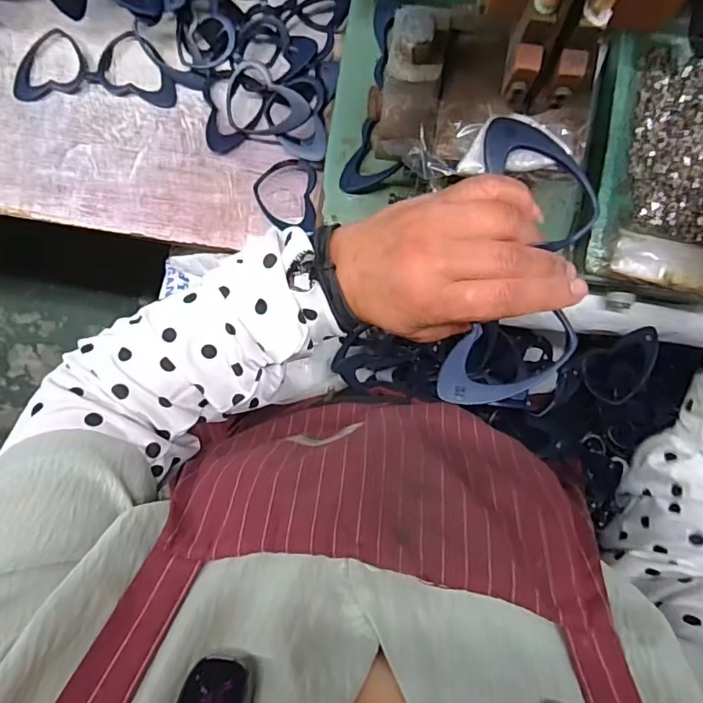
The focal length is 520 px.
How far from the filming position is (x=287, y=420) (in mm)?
398

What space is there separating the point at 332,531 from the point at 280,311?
123mm

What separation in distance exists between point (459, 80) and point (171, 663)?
31.2cm

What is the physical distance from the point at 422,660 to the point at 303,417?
0.671 feet

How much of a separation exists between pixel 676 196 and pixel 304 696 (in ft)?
1.346

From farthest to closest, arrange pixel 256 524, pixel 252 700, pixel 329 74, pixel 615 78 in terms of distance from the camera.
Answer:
pixel 329 74 → pixel 615 78 → pixel 256 524 → pixel 252 700

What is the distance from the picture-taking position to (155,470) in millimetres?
317

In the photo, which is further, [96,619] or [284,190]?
[284,190]

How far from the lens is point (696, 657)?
269 mm

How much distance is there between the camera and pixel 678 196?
393 mm

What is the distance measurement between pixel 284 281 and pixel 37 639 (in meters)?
0.195

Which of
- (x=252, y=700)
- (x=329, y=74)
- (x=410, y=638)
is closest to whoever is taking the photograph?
(x=252, y=700)

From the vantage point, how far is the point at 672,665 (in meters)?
0.229

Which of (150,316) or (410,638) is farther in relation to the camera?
(150,316)

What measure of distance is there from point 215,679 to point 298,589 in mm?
54

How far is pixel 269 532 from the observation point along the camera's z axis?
0.259 meters

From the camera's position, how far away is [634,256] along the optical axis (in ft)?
1.270

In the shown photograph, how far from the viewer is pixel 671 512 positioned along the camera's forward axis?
370 millimetres

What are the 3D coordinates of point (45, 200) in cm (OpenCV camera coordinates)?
(-28.3, -14.0, 48.3)

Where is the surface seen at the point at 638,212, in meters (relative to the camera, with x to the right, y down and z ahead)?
(0.219, -0.107, 0.399)

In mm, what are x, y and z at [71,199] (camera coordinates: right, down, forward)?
(-260, -141, 483)

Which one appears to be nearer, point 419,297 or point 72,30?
point 419,297

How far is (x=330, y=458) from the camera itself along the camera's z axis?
0.302 m
